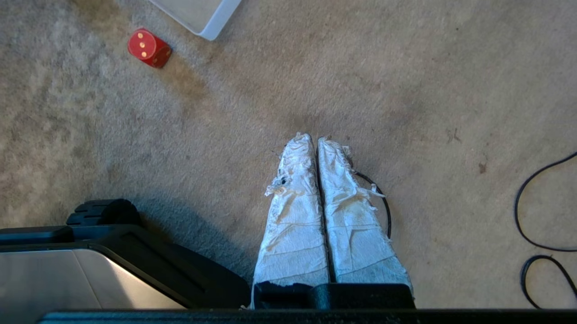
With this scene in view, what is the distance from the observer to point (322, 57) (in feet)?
1.706

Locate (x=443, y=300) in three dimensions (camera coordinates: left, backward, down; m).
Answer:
(-0.311, -0.584, 0.278)

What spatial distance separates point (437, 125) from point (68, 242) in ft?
1.953

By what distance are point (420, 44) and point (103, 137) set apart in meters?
0.609

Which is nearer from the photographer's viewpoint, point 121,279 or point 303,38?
point 121,279

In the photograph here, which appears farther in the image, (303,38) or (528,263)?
(528,263)

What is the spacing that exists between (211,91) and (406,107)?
1.176 ft

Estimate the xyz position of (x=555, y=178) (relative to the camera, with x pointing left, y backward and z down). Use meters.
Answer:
(-0.505, -0.547, 0.029)

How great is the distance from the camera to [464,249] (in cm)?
56.8

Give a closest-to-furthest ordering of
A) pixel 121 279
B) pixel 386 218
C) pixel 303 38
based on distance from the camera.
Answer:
pixel 121 279, pixel 303 38, pixel 386 218

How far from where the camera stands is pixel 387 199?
1.818 ft

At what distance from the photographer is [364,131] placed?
21.13 inches

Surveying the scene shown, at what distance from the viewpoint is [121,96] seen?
53.3 centimetres

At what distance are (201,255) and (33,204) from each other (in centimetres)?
34.6

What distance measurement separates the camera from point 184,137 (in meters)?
0.542

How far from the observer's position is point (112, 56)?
524mm

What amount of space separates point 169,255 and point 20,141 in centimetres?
42.7

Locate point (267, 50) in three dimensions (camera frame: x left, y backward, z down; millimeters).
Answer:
(41, -519, -204)

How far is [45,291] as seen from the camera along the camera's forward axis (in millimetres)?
314

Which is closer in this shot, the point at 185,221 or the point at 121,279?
the point at 121,279

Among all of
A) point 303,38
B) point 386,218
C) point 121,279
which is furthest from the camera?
point 386,218

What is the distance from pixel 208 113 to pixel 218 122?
24 mm

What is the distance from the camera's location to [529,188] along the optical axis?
1.803ft
